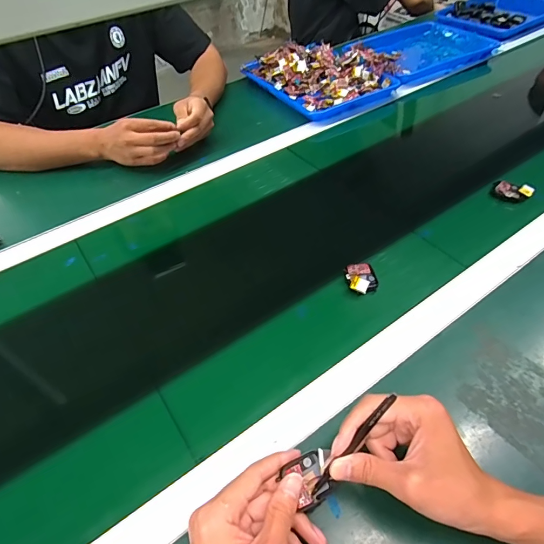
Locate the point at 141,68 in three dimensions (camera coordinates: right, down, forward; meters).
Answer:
(-0.301, -0.470, 0.881)

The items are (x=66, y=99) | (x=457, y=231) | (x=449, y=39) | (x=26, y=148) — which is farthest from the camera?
(x=449, y=39)

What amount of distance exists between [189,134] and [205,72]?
0.24m

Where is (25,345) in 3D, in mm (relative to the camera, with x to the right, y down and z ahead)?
(-488, 145, 753)

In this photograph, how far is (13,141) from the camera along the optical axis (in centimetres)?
67.6

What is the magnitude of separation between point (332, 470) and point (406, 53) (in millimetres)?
1055

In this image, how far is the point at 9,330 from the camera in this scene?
0.73 meters

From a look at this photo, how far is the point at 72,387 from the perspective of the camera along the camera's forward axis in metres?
0.81

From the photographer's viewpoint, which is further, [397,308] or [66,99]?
[66,99]

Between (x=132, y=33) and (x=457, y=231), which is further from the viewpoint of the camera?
(x=132, y=33)

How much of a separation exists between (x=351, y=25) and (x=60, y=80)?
0.91m

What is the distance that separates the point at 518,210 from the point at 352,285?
13.14 inches

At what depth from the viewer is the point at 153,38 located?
84.9 cm

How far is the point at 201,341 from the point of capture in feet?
3.05

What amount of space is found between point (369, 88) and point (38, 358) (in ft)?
3.01

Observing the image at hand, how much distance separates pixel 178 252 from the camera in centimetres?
91.5

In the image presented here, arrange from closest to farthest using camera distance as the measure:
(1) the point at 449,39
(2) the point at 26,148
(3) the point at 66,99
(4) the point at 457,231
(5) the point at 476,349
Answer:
1. (5) the point at 476,349
2. (4) the point at 457,231
3. (2) the point at 26,148
4. (3) the point at 66,99
5. (1) the point at 449,39

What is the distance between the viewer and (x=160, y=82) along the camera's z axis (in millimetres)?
982

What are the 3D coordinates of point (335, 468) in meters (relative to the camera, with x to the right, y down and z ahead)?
(0.051, 0.156, 0.302)

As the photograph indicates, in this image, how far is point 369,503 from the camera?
13.35 inches

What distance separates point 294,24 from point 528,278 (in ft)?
3.71

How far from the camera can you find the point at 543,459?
0.36 m

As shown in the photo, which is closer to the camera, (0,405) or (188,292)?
(0,405)
